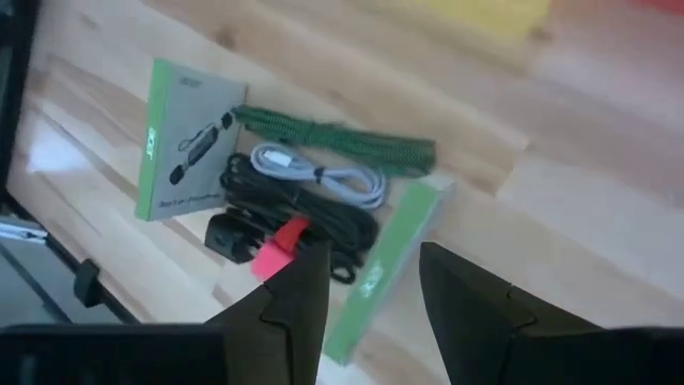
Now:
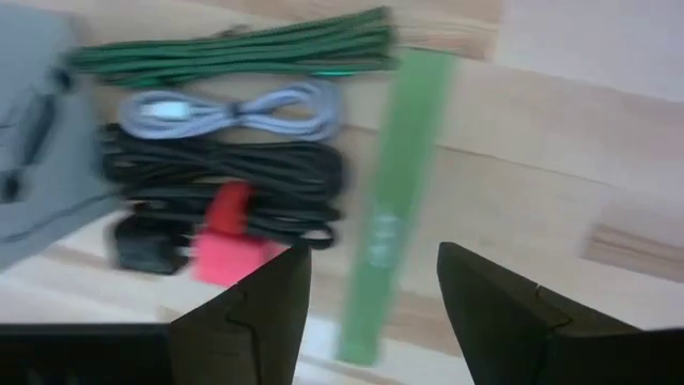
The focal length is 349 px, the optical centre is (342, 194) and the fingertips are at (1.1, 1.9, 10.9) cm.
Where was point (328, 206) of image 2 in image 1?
[356, 255]
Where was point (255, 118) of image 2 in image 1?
[330, 181]
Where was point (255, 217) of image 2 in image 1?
[305, 244]
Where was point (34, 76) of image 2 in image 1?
[218, 117]
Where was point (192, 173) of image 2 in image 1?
[276, 202]
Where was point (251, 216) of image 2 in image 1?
[303, 243]
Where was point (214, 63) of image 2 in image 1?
[317, 140]
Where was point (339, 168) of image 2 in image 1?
[370, 231]
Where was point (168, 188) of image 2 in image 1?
[257, 206]
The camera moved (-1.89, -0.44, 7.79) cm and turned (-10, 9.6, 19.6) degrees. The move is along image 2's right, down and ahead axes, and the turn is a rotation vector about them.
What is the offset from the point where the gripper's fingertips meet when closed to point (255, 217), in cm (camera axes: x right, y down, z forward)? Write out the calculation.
In image 1: (305, 244)
Lens distortion: small
Corrected for the turn = (305, 244) rotated by (10, -9.6, -19.6) degrees = (255, 204)
Disparity in y = 204 - 217 = -13 px
Pixels from centre = 204 - 194 = 10 px
Depth = (focal length * move down - pixels from centre * move ahead) / disparity = (349 * (-0.44) - 10 * 7.79) / (-13) = (-153.56 - 77.9) / (-13) = -231.46 / (-13) = 17.8 cm
Right of the camera = (x - centre x) * depth / focal length = (255 - 342) * 17.8 / 349 = -4.4 cm
Down from the camera = (y - centre y) * depth / focal length = (217 - 194) * 17.8 / 349 = 1.2 cm
Offset = (right, down, depth) - fingertips = (-4.4, 1.2, 17.8) - (1.1, 1.9, 10.9) = (-5.5, -0.7, 6.9) cm
Would the fingertips close on that exact spot? no
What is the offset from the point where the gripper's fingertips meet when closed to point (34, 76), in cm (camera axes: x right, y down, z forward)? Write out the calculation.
In image 1: (218, 117)
Lens distortion: small
Corrected for the turn = (218, 117) rotated by (10, -9.6, -19.6) degrees = (107, 106)
Disparity in x = 107 - 34 = 73 px
Pixels from centre = 107 - 342 = -235 px
Depth = (focal length * move right - pixels from centre * move ahead) / disparity = (349 * (-1.89) - (-235) * 7.79) / 73 = (-659.61 - (-1830.65)) / 73 = 1171.04 / 73 = 16.0 cm
Right of the camera ≈ -14.3 cm
Down from the camera ≈ -5.5 cm
Offset = (right, down, depth) - fingertips = (-14.3, -5.5, 16.0) - (1.1, 1.9, 10.9) = (-15.4, -7.4, 5.1) cm
Would the fingertips close on that exact spot? no
